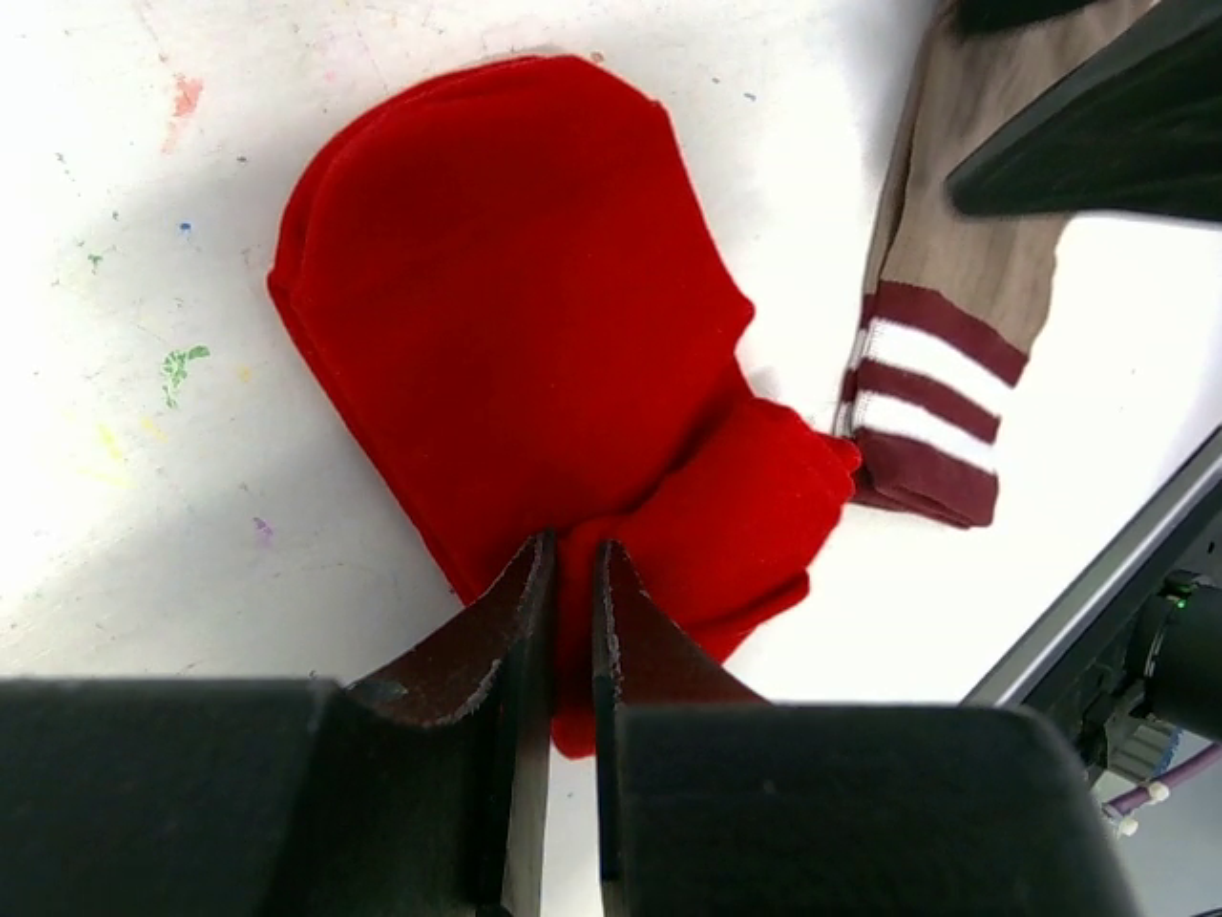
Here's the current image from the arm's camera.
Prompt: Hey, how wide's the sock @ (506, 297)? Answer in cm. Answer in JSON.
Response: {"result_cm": 7.7}

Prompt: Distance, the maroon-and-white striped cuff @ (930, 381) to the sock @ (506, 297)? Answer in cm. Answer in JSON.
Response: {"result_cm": 13.1}

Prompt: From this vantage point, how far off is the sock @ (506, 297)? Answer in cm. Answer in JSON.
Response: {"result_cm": 13.2}

